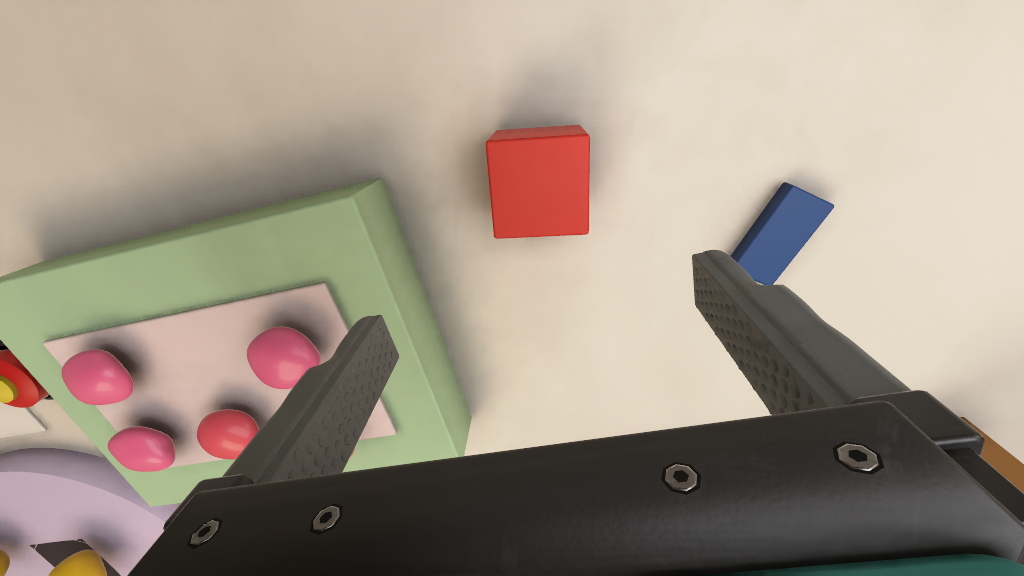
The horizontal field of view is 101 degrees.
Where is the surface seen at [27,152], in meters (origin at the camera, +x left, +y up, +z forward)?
(0.371, 0.104, 0.322)

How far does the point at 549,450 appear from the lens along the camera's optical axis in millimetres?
63

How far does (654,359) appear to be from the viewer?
0.372 m

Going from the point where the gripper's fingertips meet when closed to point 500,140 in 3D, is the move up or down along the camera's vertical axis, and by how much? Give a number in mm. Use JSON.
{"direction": "up", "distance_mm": 92}

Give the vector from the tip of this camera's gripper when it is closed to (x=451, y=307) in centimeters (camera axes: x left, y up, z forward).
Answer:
(6.0, -0.9, 20.8)

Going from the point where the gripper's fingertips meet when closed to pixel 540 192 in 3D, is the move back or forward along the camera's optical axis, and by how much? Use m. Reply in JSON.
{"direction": "forward", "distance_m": 0.101}

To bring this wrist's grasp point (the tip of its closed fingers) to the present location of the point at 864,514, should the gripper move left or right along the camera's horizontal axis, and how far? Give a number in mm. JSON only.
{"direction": "right", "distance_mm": 30}

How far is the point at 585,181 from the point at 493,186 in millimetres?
55

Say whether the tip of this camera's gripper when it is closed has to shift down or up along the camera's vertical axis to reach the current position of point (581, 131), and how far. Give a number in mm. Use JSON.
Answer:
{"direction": "up", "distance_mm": 101}

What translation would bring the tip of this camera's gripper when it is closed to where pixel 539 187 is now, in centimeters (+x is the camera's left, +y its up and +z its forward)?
(-0.9, 6.8, 9.9)

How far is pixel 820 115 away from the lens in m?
0.280

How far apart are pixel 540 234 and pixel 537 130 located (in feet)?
0.226

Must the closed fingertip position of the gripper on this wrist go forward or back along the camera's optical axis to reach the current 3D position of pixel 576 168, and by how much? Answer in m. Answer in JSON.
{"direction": "forward", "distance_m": 0.093}

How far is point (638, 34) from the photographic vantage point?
266 millimetres

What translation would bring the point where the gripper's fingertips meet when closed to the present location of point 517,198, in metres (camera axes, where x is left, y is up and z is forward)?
(0.005, 0.062, 0.103)

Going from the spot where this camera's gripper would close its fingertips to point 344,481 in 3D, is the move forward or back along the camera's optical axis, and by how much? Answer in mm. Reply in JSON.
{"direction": "back", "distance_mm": 85}

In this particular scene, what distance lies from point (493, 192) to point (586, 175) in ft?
0.184

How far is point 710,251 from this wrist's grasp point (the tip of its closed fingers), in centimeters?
6.2

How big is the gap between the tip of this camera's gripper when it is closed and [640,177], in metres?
0.195

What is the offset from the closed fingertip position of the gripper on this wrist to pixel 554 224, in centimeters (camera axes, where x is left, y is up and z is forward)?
(-1.8, 4.7, 10.9)
